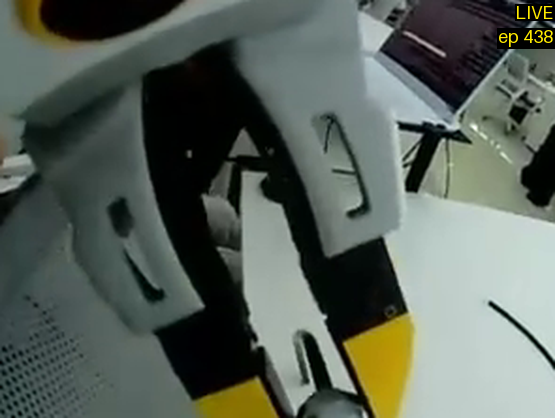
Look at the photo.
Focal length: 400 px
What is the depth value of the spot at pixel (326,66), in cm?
8.4
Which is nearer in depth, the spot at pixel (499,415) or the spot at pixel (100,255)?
spot at pixel (100,255)
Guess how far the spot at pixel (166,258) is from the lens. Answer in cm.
8.9
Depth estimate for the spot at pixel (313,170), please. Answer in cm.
8.9
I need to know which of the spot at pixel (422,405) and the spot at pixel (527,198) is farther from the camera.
spot at pixel (527,198)
